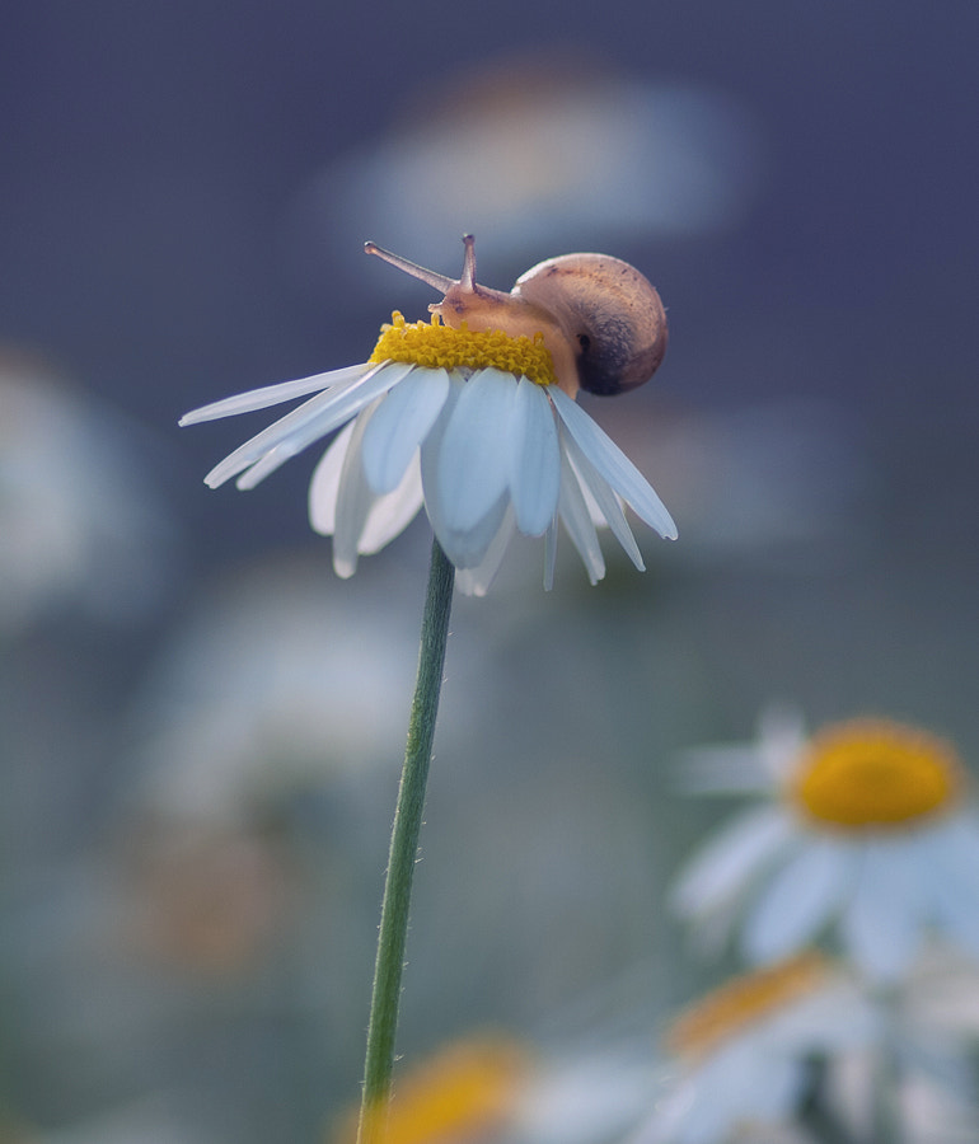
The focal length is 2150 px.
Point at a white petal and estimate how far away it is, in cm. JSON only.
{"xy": [309, 421], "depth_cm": 10.3}
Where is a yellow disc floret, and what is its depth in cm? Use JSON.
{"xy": [463, 348], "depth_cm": 10.6}
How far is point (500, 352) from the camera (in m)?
0.106
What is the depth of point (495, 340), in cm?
10.7
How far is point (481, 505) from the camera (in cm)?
9.8
